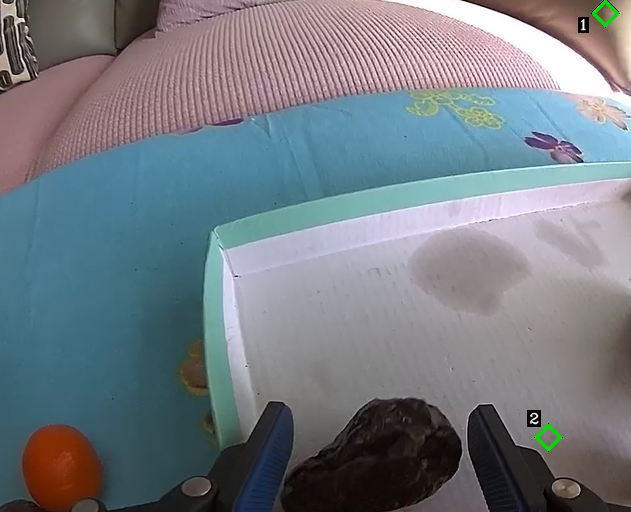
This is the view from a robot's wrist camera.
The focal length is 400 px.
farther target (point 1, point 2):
Point 1
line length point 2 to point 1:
61.0cm
